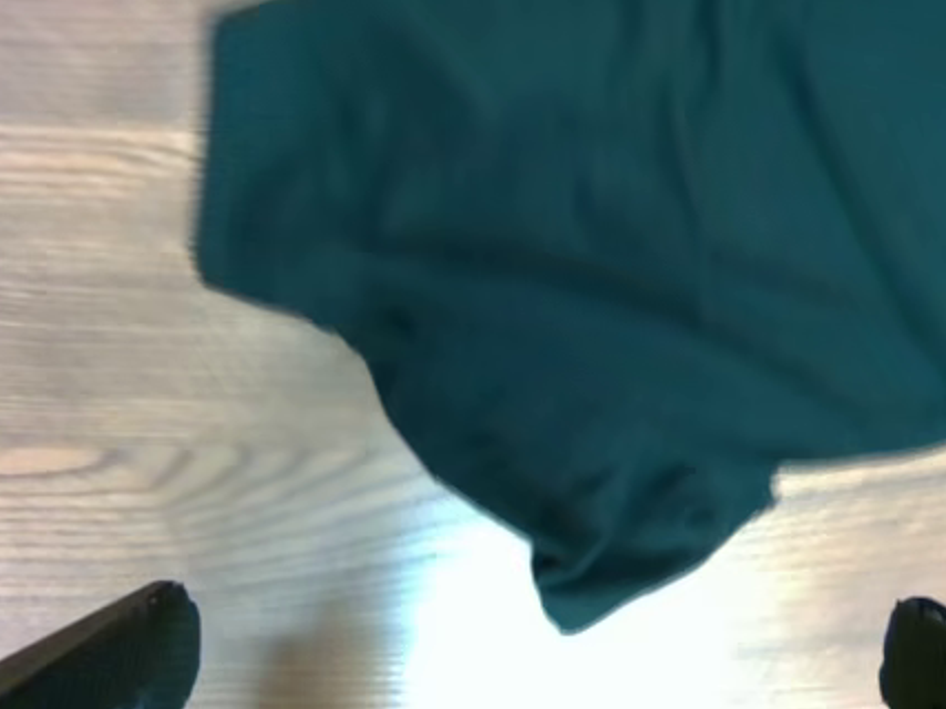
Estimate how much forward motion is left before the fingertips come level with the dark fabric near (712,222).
296 mm forward.
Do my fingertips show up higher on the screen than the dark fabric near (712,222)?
No.
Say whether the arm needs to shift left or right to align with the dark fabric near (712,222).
Pretty sure it's right.
